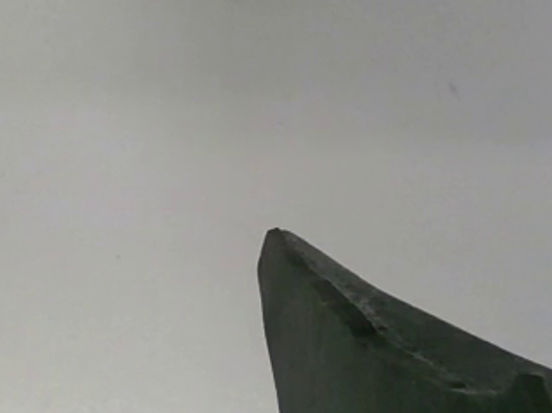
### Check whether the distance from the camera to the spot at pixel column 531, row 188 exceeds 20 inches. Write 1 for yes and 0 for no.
0

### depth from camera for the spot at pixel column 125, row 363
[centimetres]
The spot at pixel column 125, row 363 sits about 24.7 centimetres away.

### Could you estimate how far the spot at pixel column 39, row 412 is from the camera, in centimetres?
About 24.7 centimetres.

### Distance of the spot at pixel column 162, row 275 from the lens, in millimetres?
About 246 millimetres.

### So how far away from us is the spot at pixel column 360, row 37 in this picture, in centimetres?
It's 24.4 centimetres away.

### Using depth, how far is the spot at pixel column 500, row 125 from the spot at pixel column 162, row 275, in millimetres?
My estimate is 113 millimetres.

